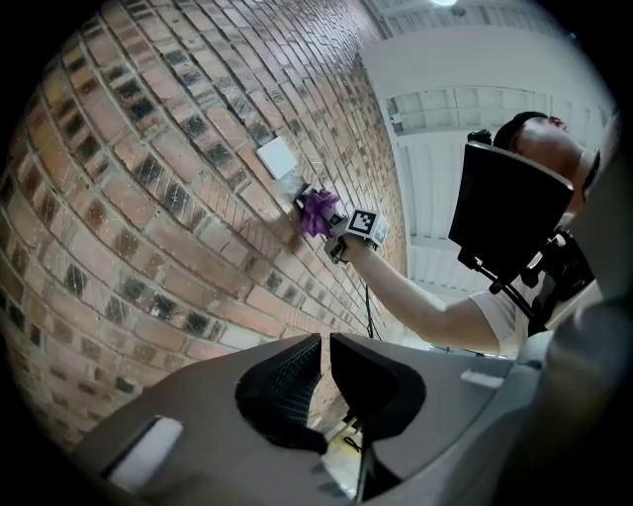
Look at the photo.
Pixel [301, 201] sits 416 millimeters from the camera.
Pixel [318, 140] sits 437 millimeters from the camera.
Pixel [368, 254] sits 341 millimeters from the camera.
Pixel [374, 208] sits 830 millimeters from the camera.
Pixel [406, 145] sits 1071 millimeters from the camera.
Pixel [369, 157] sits 713 millimeters from the camera.
